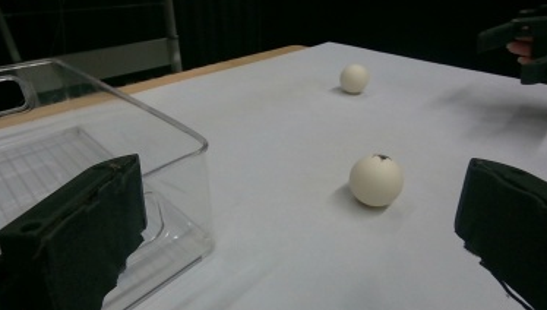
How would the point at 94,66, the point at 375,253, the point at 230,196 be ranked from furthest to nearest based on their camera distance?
the point at 94,66, the point at 230,196, the point at 375,253

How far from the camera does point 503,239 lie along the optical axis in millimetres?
75

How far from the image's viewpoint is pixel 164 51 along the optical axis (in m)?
1.773

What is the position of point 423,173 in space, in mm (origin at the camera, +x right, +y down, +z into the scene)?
(139, 17, 294)

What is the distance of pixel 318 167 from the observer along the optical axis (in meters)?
0.298

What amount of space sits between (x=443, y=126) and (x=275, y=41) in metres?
1.209

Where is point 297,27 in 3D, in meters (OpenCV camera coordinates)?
(0.100, -0.531, 1.319)

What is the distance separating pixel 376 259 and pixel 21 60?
1702 mm

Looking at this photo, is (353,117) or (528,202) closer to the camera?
(528,202)

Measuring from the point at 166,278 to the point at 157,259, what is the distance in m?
0.016

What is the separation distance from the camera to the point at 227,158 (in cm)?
30.8

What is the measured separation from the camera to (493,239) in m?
0.078

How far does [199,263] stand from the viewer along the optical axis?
20.2 centimetres

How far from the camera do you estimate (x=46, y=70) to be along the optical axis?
31.6cm

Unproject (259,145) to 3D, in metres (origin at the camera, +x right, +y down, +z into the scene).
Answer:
(-0.015, -0.010, 0.331)

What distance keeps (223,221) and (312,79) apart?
1.120 feet

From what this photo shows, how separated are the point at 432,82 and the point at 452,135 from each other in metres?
0.187

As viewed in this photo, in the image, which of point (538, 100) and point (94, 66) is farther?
point (94, 66)

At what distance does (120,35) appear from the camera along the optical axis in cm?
174.8

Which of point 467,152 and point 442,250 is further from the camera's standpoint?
point 467,152

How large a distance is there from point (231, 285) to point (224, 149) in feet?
0.522

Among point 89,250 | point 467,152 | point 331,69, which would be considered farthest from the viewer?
point 331,69

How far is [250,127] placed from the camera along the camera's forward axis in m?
0.363
